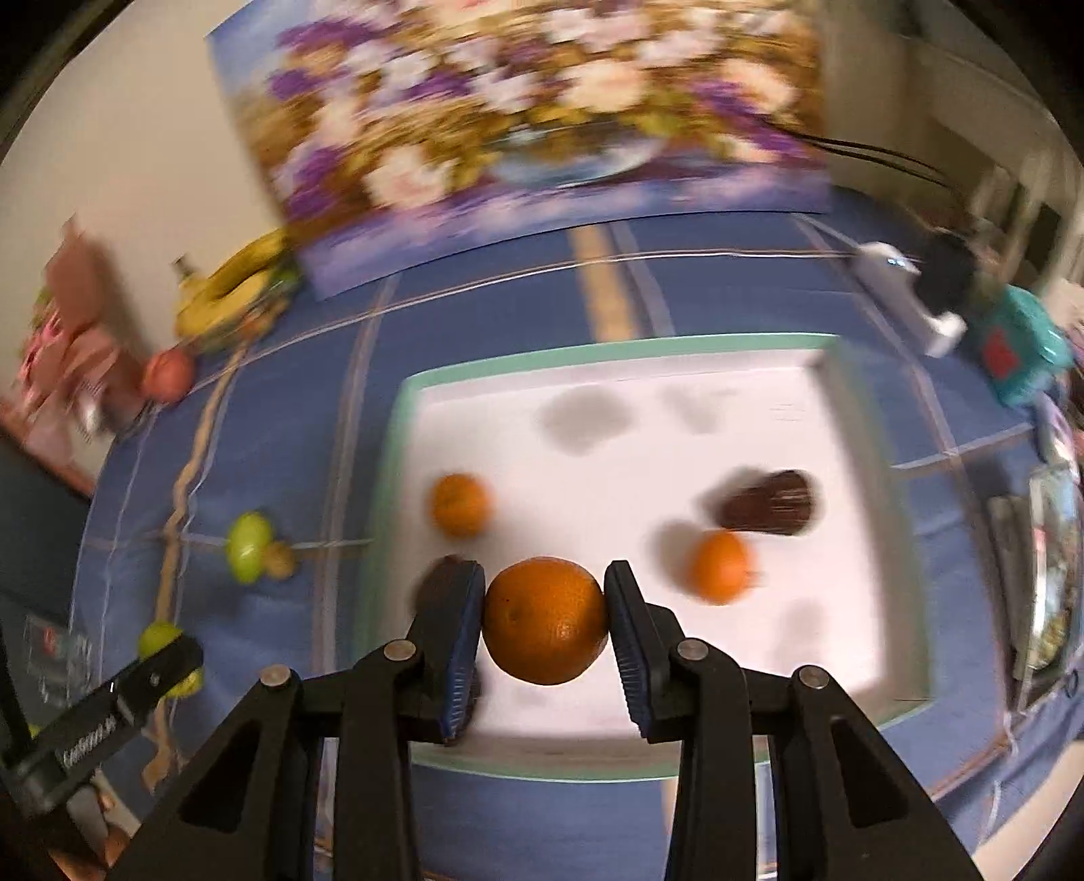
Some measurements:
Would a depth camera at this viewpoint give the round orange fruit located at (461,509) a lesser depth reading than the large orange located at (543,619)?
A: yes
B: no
B
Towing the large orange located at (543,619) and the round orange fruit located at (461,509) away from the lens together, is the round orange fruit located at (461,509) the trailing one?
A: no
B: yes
A
